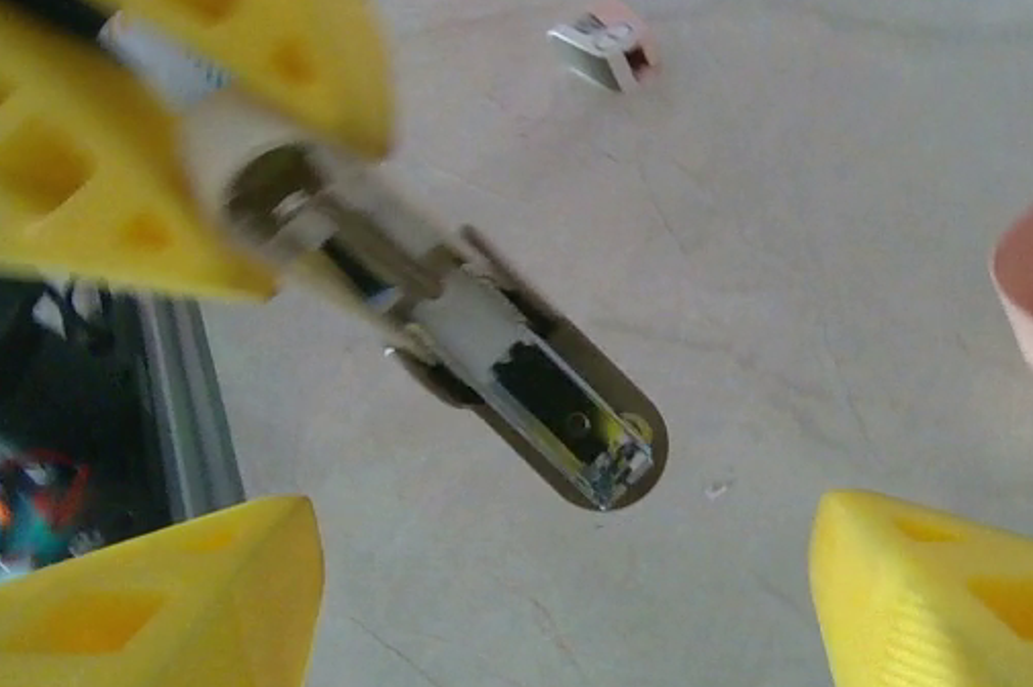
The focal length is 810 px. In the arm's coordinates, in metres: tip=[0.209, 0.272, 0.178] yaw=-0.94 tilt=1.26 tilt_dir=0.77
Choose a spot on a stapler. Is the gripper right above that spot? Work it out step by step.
Stapler: pixel (520, 391)
Spot straight below the gripper: below the image
Gap right in the image ≈ -0.024 m
Gap up in the image ≈ 0.048 m
Image right, in the arm's axes = (cos(yaw), sin(yaw)) = (cos(-0.94), sin(-0.94)) = (0.590, -0.808)
Image up, in the arm's axes = (-sin(yaw), cos(yaw)) = (0.808, 0.590)
Move = gap right × image right + gap up × image up = -0.024 × (0.590, -0.808) + 0.048 × (0.808, 0.590) = (0.025, 0.048) m
Target = tip + move = (0.209, 0.272) + (0.025, 0.048) = (0.234, 0.320) m
Length of the move = √(0.025² + 0.048²) = 0.054 m
Lined up (within 0.02 m)? 0.054 ≥ 0.02, so no
